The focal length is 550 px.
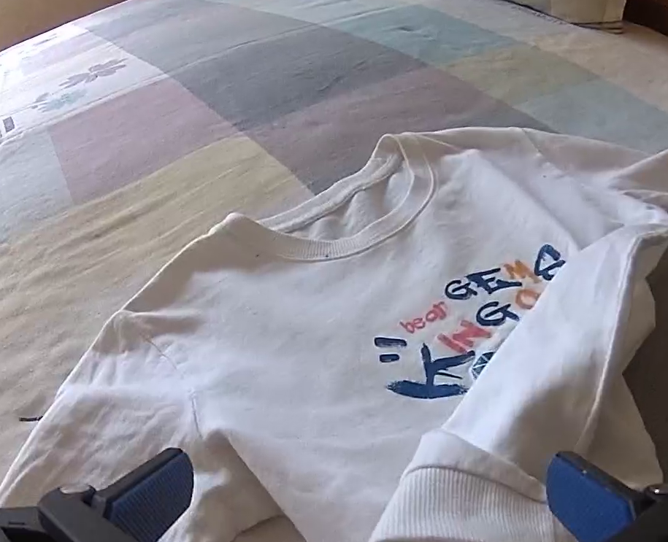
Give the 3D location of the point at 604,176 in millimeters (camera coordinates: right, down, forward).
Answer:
(215, -80, 395)

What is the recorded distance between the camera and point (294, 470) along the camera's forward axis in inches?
9.42

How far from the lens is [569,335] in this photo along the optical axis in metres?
0.238

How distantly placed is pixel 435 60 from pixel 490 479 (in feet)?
1.770

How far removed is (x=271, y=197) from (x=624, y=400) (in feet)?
0.963

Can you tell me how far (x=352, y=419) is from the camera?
0.271 meters

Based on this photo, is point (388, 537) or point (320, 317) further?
point (320, 317)

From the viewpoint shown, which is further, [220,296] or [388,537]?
[220,296]

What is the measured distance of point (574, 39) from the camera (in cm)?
67.9

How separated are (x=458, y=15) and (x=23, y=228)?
669 mm

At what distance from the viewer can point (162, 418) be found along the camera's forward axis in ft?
0.865

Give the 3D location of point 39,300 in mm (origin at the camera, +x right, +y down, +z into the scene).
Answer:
(-220, 17, 365)

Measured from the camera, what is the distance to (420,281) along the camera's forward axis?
33.9 centimetres

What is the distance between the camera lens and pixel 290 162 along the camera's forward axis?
45.9 centimetres

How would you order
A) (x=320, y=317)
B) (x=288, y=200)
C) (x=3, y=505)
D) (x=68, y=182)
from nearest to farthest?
1. (x=3, y=505)
2. (x=320, y=317)
3. (x=288, y=200)
4. (x=68, y=182)

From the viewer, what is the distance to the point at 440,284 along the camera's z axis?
33.5 cm

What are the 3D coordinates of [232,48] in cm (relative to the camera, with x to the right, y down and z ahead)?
(-14.6, -31.8, 72.3)

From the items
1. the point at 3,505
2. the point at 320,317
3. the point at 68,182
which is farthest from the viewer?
the point at 68,182

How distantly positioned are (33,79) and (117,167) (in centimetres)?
50.5

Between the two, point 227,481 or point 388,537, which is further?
point 227,481

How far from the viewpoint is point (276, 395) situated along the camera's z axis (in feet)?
0.935

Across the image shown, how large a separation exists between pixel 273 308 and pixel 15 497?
0.619 ft

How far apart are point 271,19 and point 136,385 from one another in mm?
723
